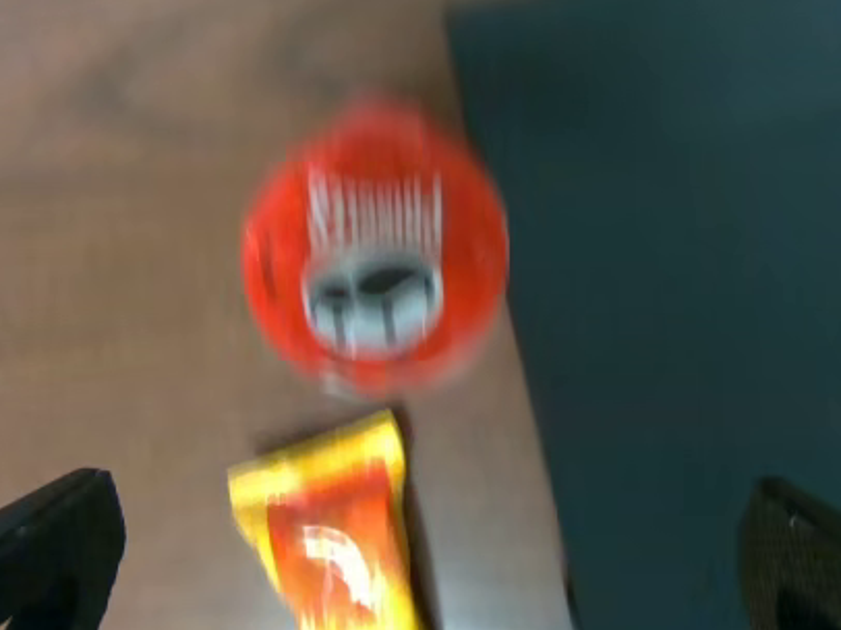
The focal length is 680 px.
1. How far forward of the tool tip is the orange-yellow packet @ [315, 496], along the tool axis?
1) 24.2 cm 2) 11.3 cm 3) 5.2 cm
2) 11.3 cm
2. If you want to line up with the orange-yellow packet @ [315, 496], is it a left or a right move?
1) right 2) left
2) left
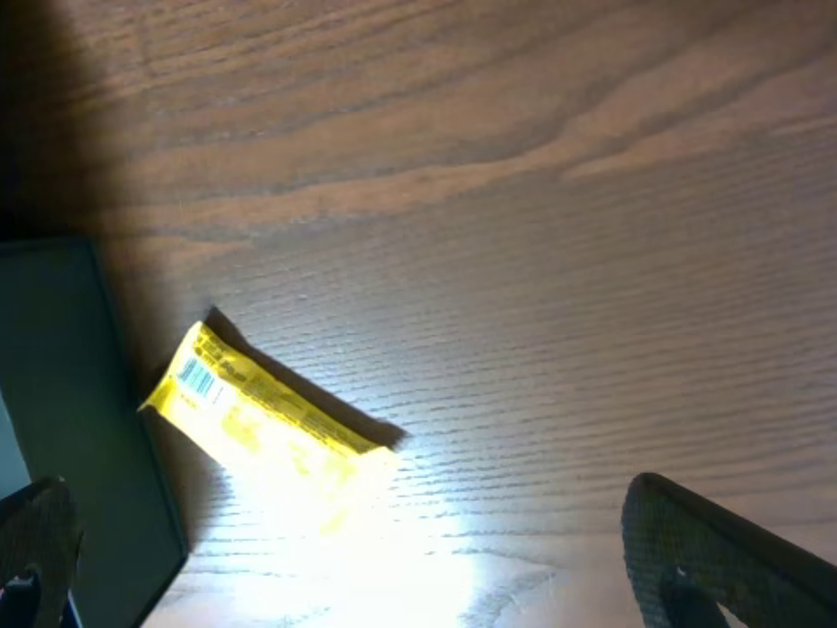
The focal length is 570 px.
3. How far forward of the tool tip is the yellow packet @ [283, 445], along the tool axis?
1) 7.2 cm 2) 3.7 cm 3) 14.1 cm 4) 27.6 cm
3) 14.1 cm
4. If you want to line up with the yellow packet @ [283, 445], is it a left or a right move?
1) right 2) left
2) left
